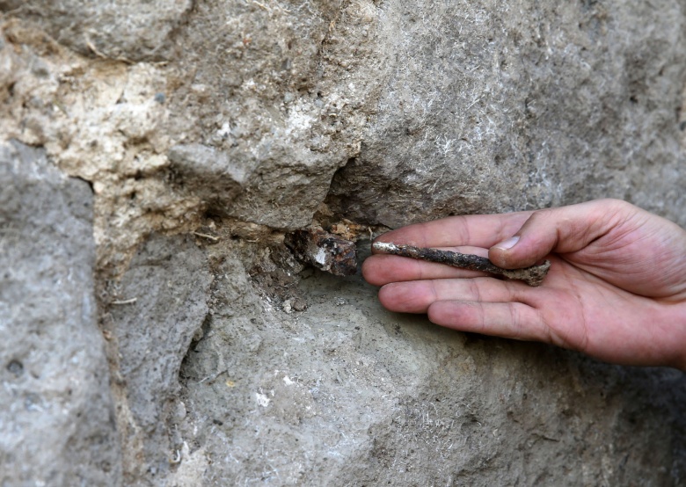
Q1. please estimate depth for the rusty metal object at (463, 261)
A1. around 575 mm

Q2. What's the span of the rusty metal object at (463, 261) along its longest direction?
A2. around 100 mm

